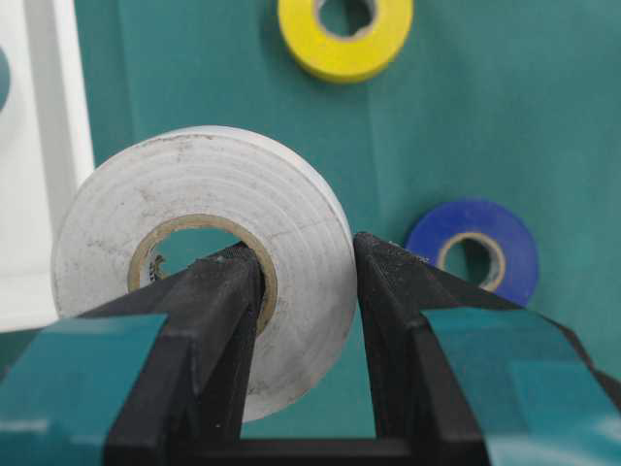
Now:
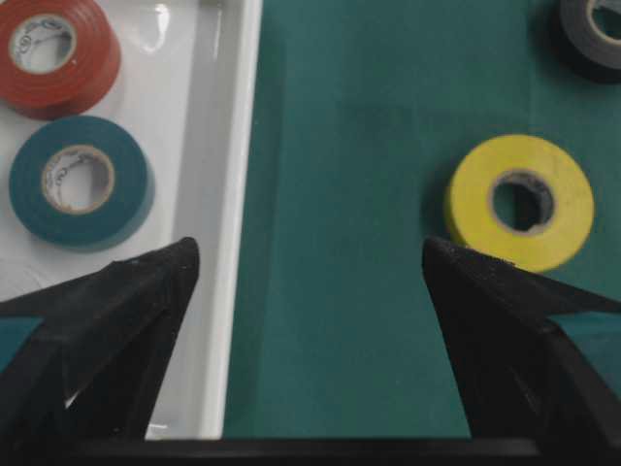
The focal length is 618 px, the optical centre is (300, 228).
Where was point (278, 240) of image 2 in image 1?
[135, 94]
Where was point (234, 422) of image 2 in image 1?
hidden
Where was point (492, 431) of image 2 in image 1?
on the gripper
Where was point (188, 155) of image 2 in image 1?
[33, 32]
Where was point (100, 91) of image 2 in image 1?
out of view
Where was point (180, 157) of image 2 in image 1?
[26, 36]
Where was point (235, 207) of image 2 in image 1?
[74, 69]
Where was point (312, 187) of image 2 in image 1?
[156, 37]
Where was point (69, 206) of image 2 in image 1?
out of view
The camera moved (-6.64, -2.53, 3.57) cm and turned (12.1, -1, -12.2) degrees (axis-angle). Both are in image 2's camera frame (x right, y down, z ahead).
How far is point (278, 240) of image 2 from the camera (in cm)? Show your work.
Match in image 1: (135, 94)
Lens distortion: small
Without the rotation = (135, 94) rotated by (-12.1, 1, 12.2) degrees = (168, 196)
Shift in x = 168 - 278 = -110 px
Pixels from centre = 168 - 300 = -132 px
Depth = (focal length · move right - pixels from centre · move ahead) / shift = (618 · (-6.64) - (-132) · 3.57) / (-110) = (-4103.52 - (-471.24)) / (-110) = -3632.28 / (-110) = 33.0 cm
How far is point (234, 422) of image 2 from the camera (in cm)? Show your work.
Match in image 1: hidden, so can't triangulate
Depth ≈ 31.1 cm
